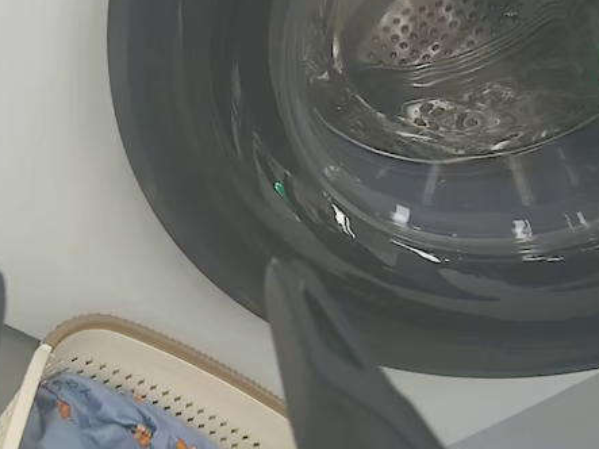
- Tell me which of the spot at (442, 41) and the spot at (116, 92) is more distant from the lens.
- the spot at (442, 41)
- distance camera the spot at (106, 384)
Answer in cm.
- about 53.1 centimeters
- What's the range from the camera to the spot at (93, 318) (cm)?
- about 48.0 centimeters
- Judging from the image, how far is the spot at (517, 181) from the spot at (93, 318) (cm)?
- about 31.6 centimeters
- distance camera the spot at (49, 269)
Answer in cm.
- about 50.1 centimeters
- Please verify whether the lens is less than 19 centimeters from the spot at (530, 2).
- nope
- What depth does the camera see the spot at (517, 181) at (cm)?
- about 51.5 centimeters
